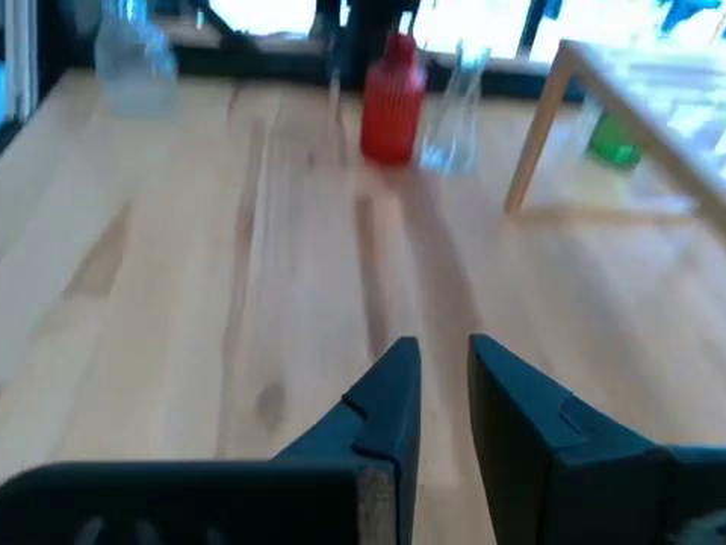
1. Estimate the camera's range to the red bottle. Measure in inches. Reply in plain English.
The camera sees the red bottle at a depth of 18.2 inches.
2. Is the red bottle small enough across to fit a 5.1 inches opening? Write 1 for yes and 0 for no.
1
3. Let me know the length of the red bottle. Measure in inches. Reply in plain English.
Judging from the image, the red bottle is about 4.8 inches long.
